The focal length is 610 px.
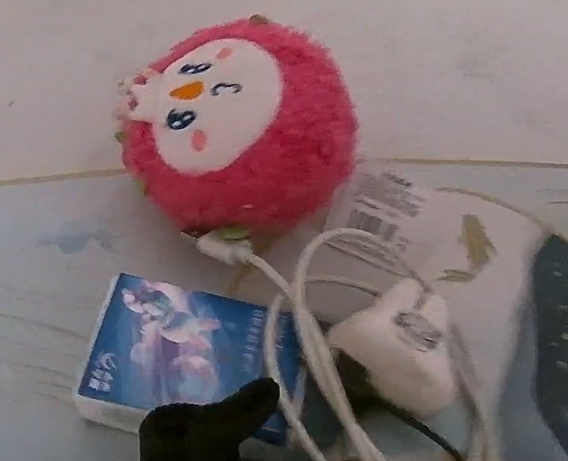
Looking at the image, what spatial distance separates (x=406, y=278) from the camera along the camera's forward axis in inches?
10.00

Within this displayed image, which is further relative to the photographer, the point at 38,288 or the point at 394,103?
the point at 394,103

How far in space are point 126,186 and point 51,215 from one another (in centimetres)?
3.9

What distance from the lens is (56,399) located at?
210 millimetres

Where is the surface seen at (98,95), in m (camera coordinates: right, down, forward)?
(-0.102, -0.079, 0.329)

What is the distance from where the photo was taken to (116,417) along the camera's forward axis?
0.195 metres

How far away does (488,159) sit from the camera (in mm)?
352

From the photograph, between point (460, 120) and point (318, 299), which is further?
point (460, 120)

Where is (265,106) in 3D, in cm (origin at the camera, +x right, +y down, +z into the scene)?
(-0.6, -4.8, 23.1)

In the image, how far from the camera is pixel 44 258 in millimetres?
251

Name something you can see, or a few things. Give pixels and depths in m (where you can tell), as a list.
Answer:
- blue card box (174, 350): 0.202 m
- white charger (407, 350): 0.222 m
- white cable (317, 375)

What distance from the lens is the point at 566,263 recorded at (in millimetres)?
308

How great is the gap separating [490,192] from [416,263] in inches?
3.16

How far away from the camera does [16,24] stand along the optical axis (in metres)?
0.372

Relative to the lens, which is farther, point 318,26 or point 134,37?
point 318,26

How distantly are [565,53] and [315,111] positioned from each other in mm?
359

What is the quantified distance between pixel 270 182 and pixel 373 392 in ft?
0.287

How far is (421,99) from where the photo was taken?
0.378 metres
